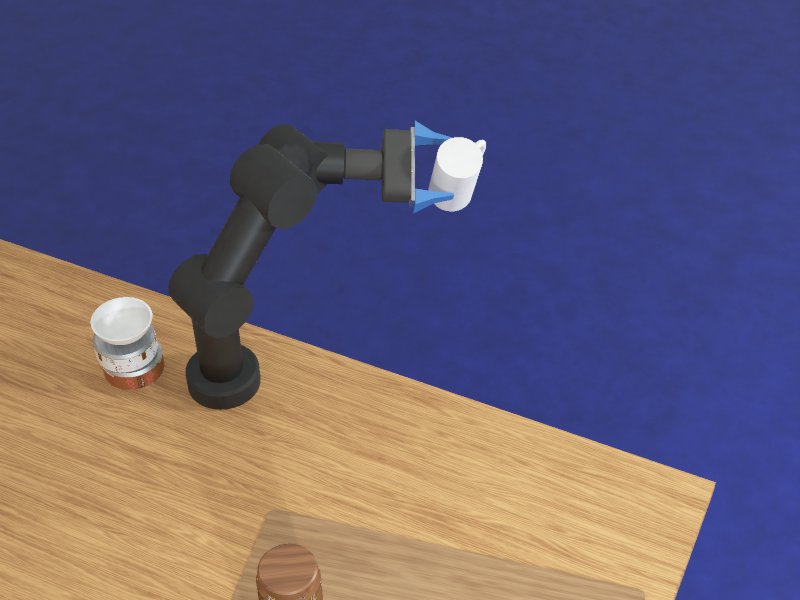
Find the distance between the point at (x=268, y=323) and the camera. Roughly is fine.
Approximately 10 ft.
Please give distance of the point at (x=444, y=167) from the jar at (x=288, y=574). Roughly is fine.
Approximately 2 ft.
Please estimate how far the bowl at (x=121, y=320) lies from the point at (x=365, y=141). Roughly is fine.
Approximately 6 ft.
